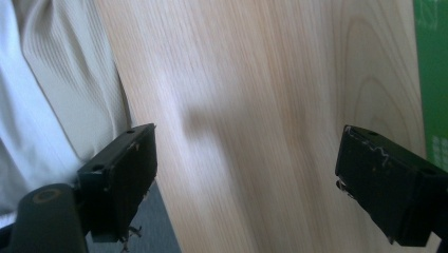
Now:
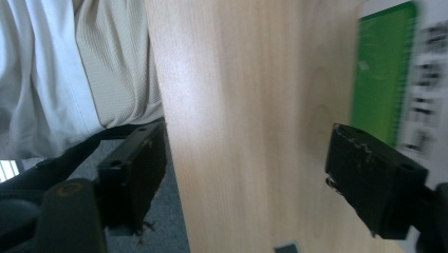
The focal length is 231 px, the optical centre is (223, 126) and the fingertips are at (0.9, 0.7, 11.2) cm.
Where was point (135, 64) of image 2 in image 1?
[103, 74]
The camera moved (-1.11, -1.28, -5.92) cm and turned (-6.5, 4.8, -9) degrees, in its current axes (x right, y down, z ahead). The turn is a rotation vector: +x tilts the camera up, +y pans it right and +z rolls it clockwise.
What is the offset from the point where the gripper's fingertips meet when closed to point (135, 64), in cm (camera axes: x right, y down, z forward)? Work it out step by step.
In image 1: (103, 74)
Lens distortion: small
Without the rotation = (103, 74) rotated by (6.5, -4.8, 9) degrees = (85, 21)
Disparity in x = 85 - 135 = -50 px
Pixels from centre = 85 - 223 = -138 px
Depth = (focal length * move right - pixels from centre * move ahead) / disparity = (231 * (-1.11) - (-138) * (-5.92)) / (-50) = (-256.41 - 816.96) / (-50) = -1073.37 / (-50) = 21.5 cm
Right of the camera = (x - centre x) * depth / focal length = (135 - 223) * 21.5 / 231 = -8.2 cm
Down from the camera = (y - centre y) * depth / focal length = (64 - 126) * 21.5 / 231 = -5.8 cm
From the fingertips = (right, down, depth) - fingertips = (-8.2, -5.8, 21.5) - (0.9, 0.7, 11.2) = (-9.1, -6.5, 10.3) cm
Between the fingers? no
